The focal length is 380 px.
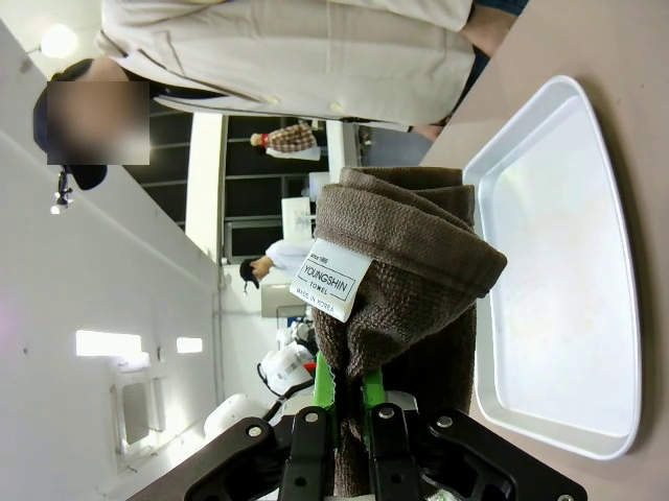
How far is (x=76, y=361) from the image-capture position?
6.617ft

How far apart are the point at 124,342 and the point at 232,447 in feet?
10.611

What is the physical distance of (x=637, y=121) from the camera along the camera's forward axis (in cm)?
22.4

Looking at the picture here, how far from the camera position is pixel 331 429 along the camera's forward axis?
0.313 feet

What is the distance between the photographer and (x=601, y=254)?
0.286 m

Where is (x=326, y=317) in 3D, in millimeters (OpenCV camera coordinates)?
(-2, 19, 119)

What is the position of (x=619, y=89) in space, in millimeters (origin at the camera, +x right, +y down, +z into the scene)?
(242, -144, 236)

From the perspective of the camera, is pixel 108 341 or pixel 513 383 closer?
pixel 513 383

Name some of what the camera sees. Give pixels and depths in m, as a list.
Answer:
- folded brown towel [397,271]: 0.109 m

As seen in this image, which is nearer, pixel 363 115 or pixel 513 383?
pixel 513 383

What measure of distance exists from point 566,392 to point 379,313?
344 millimetres

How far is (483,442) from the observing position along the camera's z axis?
82mm

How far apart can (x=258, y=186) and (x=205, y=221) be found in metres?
0.915

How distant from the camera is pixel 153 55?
1.682ft

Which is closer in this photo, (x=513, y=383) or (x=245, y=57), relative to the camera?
(x=513, y=383)

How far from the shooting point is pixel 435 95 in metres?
0.634

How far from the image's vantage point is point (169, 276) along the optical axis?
3.951 m

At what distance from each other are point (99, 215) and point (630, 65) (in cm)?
306.0
